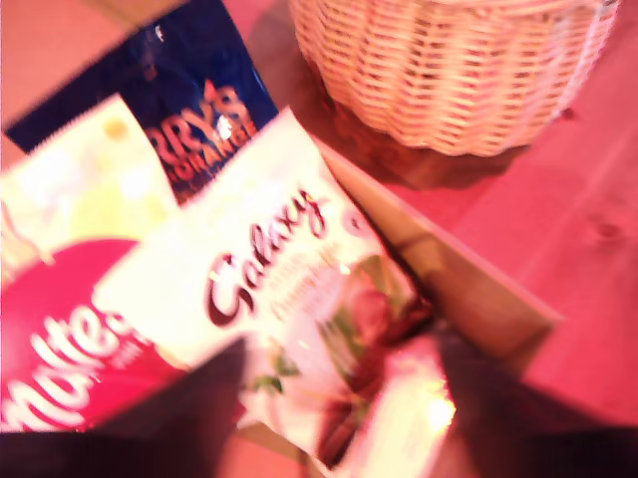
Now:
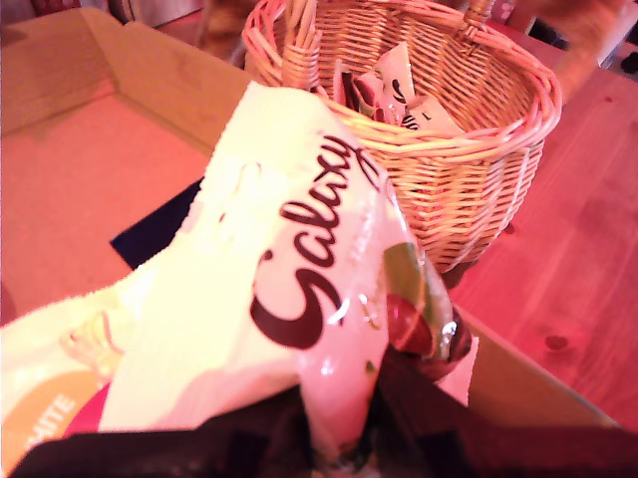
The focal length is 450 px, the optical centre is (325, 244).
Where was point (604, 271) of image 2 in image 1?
out of view
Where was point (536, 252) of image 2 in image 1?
[597, 140]
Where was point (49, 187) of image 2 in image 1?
hidden
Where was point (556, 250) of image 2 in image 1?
[619, 138]
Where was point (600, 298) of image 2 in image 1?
out of view
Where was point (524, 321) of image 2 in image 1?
[577, 209]
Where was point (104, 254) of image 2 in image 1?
hidden
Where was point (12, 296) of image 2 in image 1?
hidden
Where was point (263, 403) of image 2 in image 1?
on the gripper
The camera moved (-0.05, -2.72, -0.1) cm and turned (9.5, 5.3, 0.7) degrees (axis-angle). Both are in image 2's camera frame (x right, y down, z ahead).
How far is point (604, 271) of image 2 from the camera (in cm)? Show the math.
Match in image 1: out of view, so can't triangulate
Depth by eye ≈ 34.9 cm
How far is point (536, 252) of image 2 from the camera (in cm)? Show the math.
Match in image 1: (597, 140)
Lens distortion: small
Corrected for the turn = (597, 140) rotated by (-9.5, -5.3, -0.7) degrees = (537, 217)
Parallax in y = 217 - 252 = -35 px
Pixels from centre = 217 - 244 = -27 px
Depth = (focal length · move down - pixels from centre · move ahead) / parallax = (450 · (-2.72) - (-27) · (-0.1)) / (-35) = (-1224 - 2.7) / (-35) = -1226.7 / (-35) = 35.0 cm
